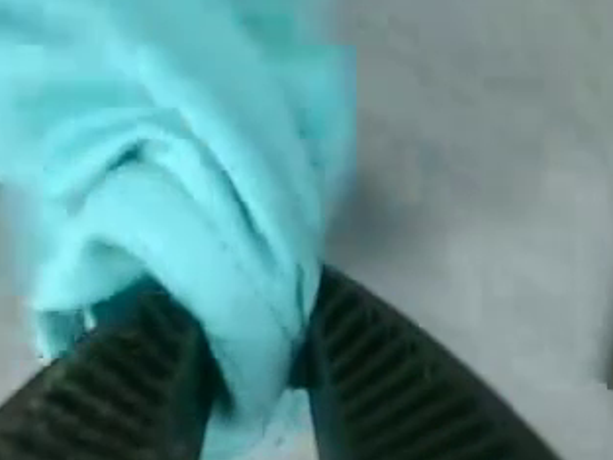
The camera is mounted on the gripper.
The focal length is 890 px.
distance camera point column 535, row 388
approximately 257 millimeters
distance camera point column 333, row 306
approximately 128 millimeters
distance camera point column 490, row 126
approximately 234 millimeters
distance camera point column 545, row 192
approximately 239 millimeters
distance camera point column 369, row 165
approximately 238 millimeters
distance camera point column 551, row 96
approximately 231 millimeters
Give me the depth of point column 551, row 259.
approximately 244 millimeters
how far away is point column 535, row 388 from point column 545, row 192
approximately 58 millimeters
